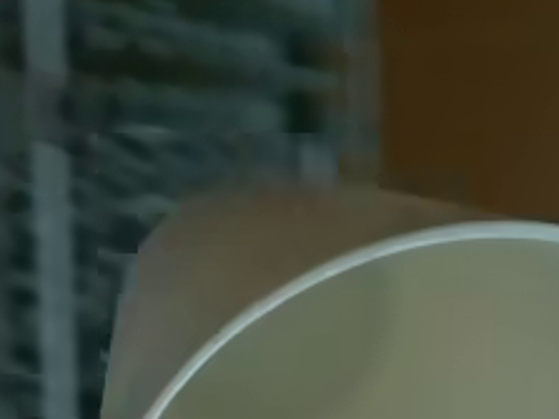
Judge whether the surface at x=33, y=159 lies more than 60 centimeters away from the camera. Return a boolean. False
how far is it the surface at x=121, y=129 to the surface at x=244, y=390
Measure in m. 0.354
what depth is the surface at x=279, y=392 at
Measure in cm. 15.3
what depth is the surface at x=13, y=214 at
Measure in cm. 33.7
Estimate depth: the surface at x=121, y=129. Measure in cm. 48.7
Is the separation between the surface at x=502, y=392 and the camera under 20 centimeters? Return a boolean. True
